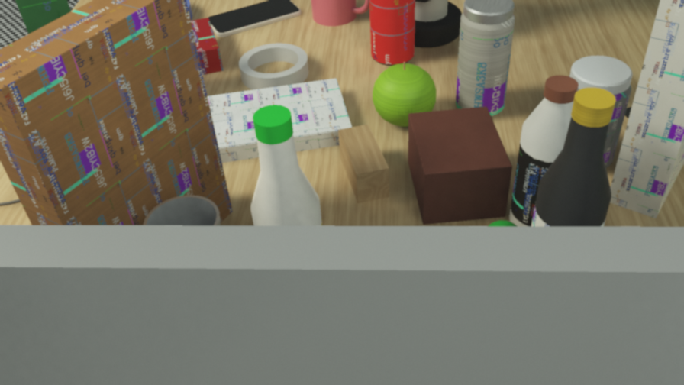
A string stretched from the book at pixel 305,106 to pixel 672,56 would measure forty-five centimetres.
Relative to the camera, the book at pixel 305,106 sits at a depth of ninety-one centimetres.
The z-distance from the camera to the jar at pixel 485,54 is eighty-four centimetres.
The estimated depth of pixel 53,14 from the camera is ninety-eight centimetres.
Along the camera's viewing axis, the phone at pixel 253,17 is one hundred fifteen centimetres out.
